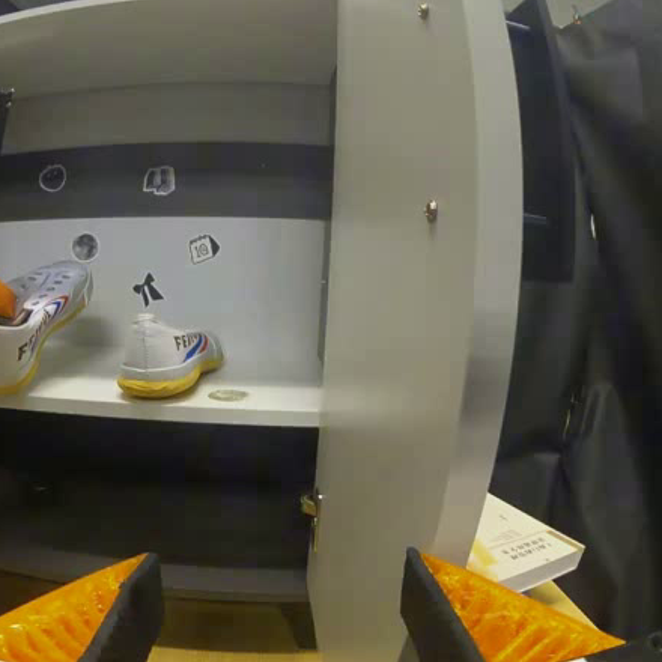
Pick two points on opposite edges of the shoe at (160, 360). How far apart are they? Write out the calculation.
Real span ≈ 7.0 cm
Endpoints: (125, 348), (201, 375)
Span in pixels = √((201 - 125)² + (375 - 348)²) = 81 px
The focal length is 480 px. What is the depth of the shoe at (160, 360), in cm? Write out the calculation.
Distance from the camera = focal length × real span / span in pixels = 480 × 7.0 / 81 = 41.5 cm
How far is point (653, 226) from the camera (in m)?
0.65
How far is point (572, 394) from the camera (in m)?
0.92
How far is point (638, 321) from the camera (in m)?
0.73
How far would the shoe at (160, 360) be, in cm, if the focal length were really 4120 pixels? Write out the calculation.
Distance from the camera = focal length × real span / span in pixels = 4120 × 7.0 / 81 = 356.0 cm
